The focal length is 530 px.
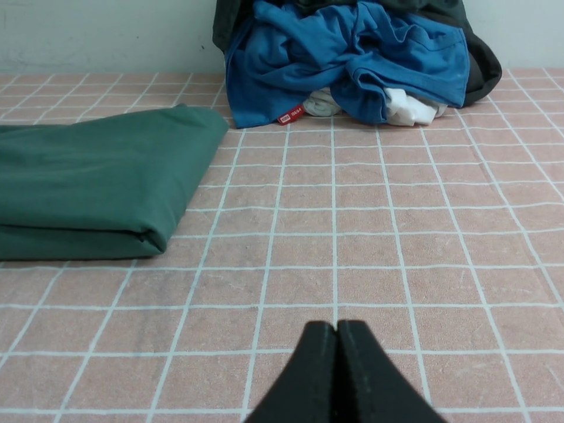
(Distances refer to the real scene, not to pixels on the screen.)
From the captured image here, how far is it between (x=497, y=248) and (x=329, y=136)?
245 millimetres

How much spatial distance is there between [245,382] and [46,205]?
0.214 metres

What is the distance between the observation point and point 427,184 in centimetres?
48.2

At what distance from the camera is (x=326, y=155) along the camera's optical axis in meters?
0.544

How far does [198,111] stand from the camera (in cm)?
53.9

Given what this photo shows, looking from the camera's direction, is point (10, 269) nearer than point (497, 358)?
No

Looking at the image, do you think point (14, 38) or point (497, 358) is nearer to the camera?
point (497, 358)

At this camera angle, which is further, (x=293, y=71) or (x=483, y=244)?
(x=293, y=71)

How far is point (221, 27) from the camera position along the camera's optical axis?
624mm

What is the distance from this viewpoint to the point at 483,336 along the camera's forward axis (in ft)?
1.054

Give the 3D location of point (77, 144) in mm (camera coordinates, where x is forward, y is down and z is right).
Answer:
(506, -61, -186)

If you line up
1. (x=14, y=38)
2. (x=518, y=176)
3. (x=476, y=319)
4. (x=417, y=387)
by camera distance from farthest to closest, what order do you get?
(x=14, y=38) → (x=518, y=176) → (x=476, y=319) → (x=417, y=387)

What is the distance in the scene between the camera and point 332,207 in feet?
1.511

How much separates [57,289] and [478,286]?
0.967 feet

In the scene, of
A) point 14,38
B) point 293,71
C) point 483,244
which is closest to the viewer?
point 483,244

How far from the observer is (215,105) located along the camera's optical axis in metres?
0.672

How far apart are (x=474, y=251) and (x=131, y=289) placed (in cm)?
25.2

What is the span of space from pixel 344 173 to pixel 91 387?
0.964 feet

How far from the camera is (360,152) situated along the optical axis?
545mm

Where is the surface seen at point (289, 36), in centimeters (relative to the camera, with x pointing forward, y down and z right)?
(56.0, -18.2, 0.9)

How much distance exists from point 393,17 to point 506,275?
1.082 feet

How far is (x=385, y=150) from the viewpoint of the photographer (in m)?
0.547

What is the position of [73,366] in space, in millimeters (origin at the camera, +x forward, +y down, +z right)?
(325, 92, -123)
